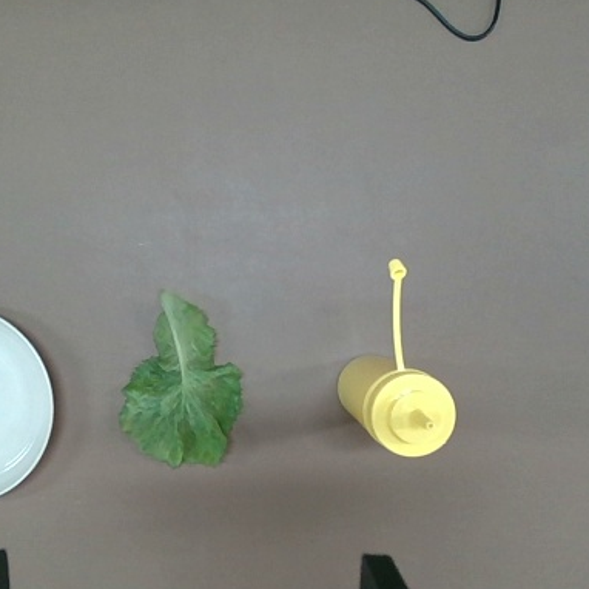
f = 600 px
Rotating the image by a full turn, which half holds the lettuce leaf, left or right? Answer in JSON.
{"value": "left"}
After flipping this image so left swaps with right, is the lettuce leaf on the left or right? Answer in JSON.
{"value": "right"}
